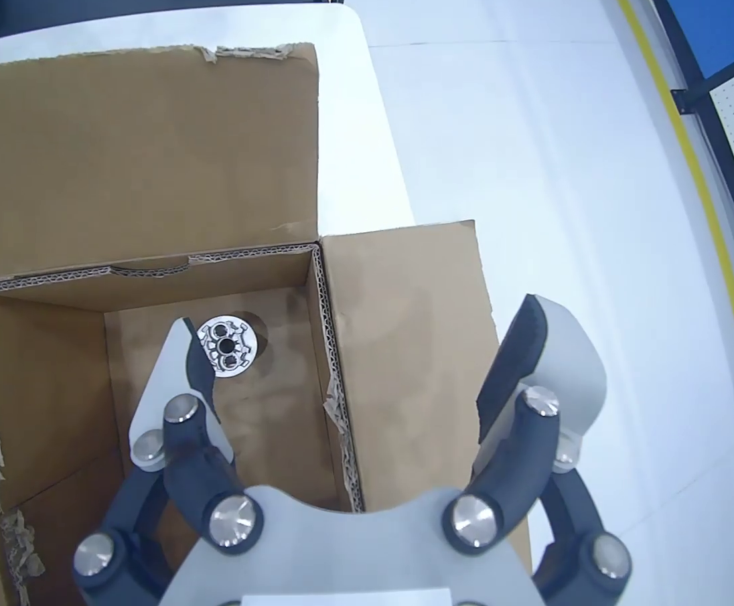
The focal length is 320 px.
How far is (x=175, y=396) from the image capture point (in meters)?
0.09

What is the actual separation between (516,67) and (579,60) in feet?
1.22

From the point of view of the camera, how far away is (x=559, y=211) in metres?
1.20

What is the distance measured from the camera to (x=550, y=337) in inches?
3.16

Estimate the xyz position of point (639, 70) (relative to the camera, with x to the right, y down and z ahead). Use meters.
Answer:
(1.322, -1.119, 1.395)

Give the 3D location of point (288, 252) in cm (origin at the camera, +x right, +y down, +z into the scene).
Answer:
(-6.0, -3.4, 23.7)

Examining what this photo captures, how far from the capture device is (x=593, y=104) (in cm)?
129.9

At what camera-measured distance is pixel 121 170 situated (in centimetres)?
15.6

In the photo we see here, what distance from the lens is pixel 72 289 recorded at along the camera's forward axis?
228 mm

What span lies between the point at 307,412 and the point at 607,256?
136.6 centimetres

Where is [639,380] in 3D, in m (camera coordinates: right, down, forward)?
(1.044, 0.306, 1.210)

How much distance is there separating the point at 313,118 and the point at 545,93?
1.52 metres

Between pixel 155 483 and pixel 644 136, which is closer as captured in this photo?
pixel 155 483

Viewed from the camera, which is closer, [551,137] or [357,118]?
[357,118]

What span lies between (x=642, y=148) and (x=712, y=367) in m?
1.00

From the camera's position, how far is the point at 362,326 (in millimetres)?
231

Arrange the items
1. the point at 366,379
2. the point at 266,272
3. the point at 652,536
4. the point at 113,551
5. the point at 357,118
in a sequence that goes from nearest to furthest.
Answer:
the point at 113,551 < the point at 366,379 < the point at 266,272 < the point at 357,118 < the point at 652,536

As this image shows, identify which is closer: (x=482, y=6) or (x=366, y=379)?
(x=366, y=379)

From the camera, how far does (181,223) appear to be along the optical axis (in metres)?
0.19

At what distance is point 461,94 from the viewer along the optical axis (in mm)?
1146

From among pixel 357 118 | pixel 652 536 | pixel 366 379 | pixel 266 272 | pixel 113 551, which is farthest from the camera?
pixel 652 536

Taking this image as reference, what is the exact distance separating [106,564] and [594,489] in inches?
58.57

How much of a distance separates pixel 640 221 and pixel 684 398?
2.429 feet
